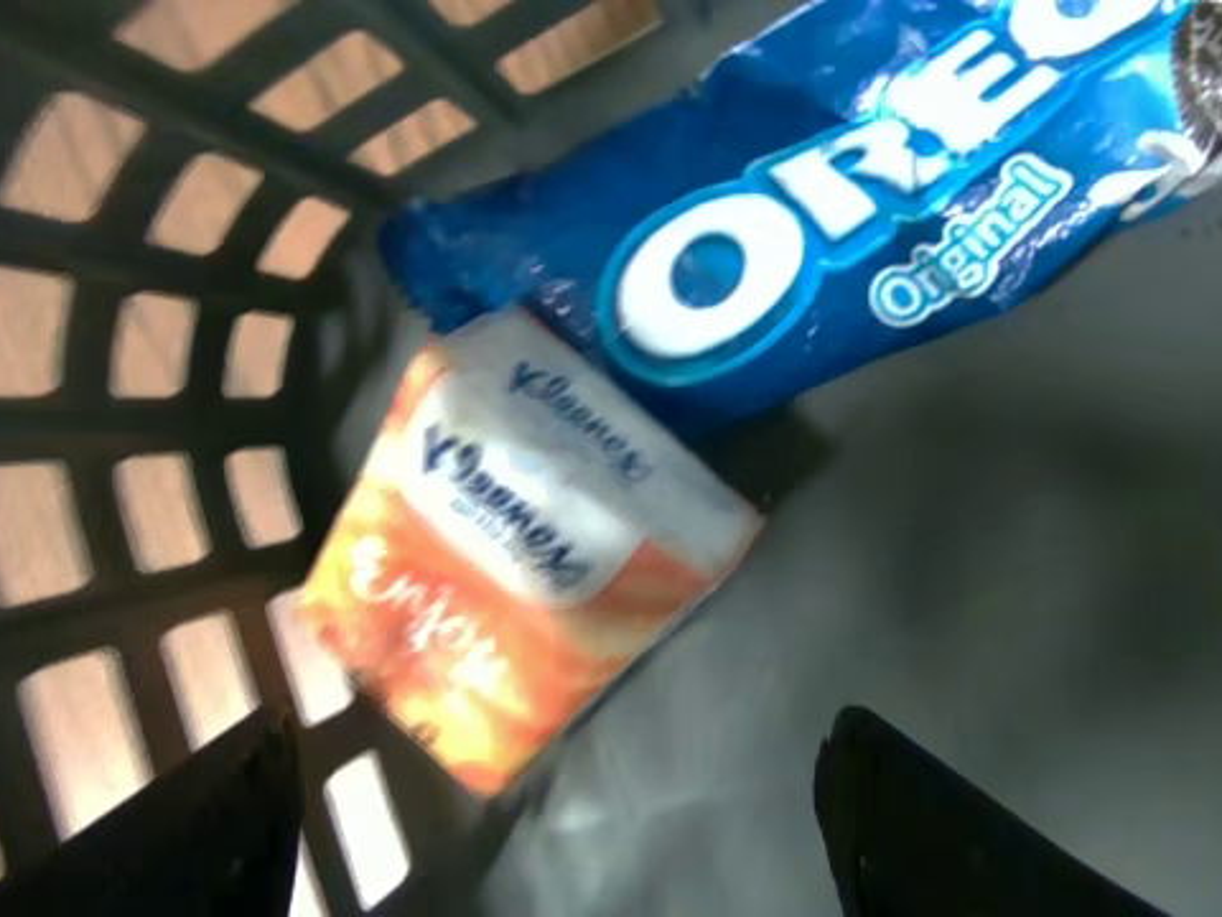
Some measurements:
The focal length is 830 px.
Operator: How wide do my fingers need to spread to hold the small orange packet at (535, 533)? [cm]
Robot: 5.0 cm
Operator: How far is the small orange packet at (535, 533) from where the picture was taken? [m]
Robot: 0.115 m
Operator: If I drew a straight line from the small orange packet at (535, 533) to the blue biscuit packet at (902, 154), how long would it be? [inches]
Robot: 3.1 in
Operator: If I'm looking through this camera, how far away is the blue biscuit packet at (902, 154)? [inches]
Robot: 4.9 in
